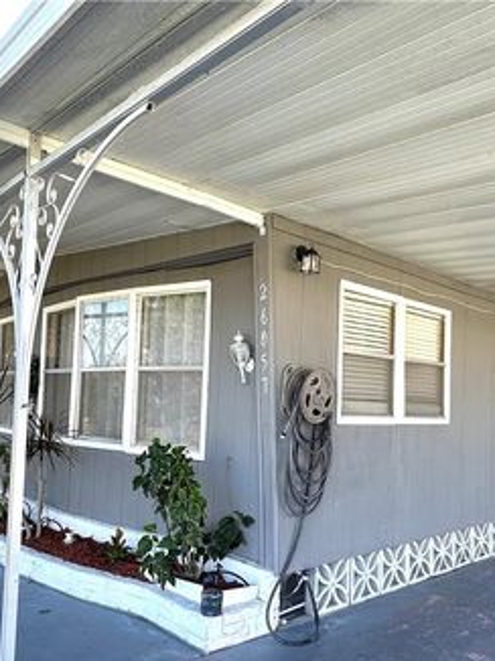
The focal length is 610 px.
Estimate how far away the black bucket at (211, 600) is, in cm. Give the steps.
Edges: (212, 586), (212, 617)
Real span: about 18.8 cm
Apparent span = 617 - 586 = 31 px
Distance from the camera = focal length * real span / apparent span = 610 * 18.8 / 31 = 369.9 cm
